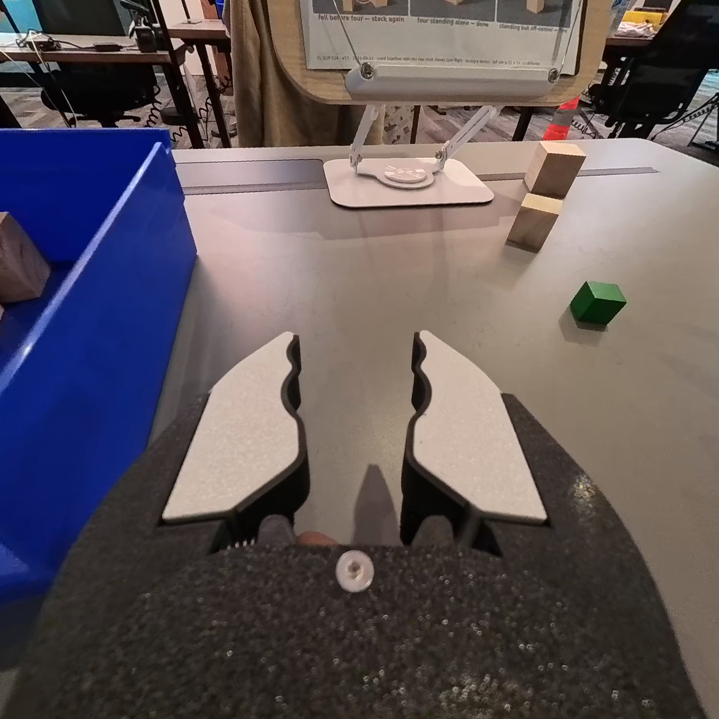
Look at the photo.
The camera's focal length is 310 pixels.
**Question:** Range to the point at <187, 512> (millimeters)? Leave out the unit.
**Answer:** 61

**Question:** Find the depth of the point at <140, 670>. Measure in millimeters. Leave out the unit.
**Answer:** 40

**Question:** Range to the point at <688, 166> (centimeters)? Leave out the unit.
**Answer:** 54

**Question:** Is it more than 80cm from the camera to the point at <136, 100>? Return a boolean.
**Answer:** true

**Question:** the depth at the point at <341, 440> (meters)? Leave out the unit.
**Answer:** 0.19

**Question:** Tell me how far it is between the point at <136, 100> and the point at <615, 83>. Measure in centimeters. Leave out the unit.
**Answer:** 321

